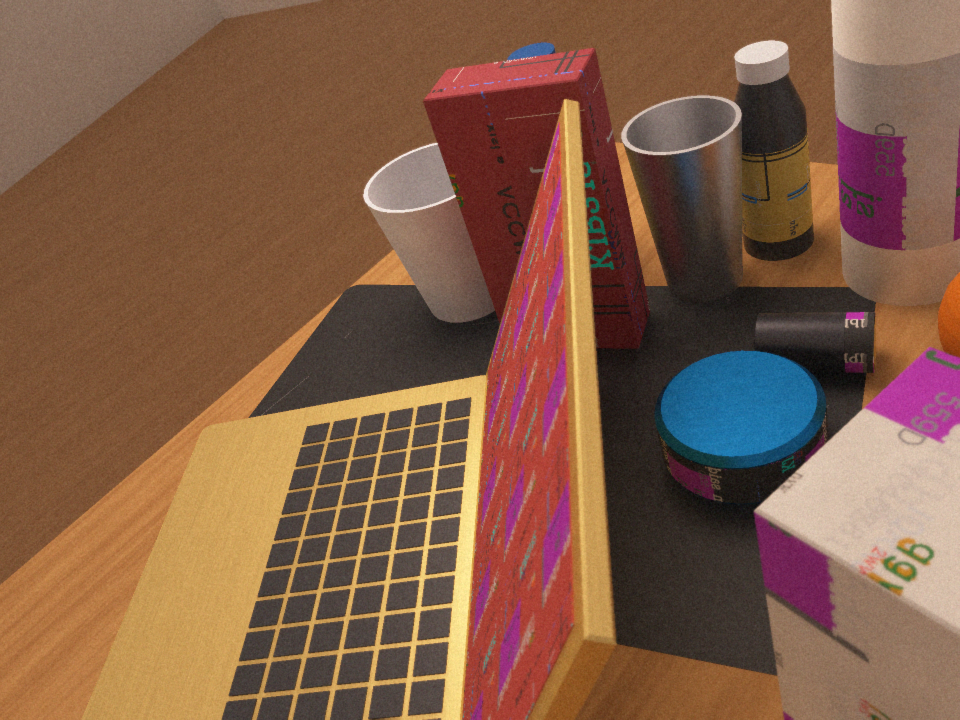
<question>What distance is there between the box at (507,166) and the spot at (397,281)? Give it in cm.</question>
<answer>22.5</answer>
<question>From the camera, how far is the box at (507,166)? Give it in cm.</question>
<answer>50.1</answer>
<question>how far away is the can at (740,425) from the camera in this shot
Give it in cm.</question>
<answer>44.3</answer>
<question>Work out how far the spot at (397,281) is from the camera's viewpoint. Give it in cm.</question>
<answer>70.6</answer>
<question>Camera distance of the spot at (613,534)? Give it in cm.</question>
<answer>45.8</answer>
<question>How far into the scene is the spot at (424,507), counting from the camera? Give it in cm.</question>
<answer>49.2</answer>
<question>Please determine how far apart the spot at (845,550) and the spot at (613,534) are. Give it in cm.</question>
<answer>27.7</answer>
